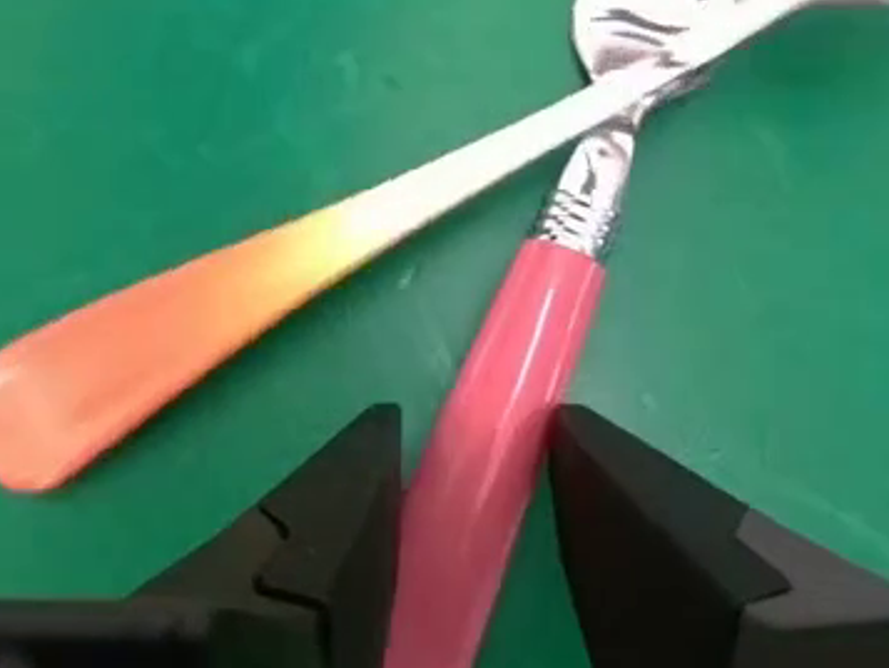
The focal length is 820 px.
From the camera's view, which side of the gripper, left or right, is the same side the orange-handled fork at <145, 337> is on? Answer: left
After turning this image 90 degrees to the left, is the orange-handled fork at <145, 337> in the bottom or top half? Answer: bottom
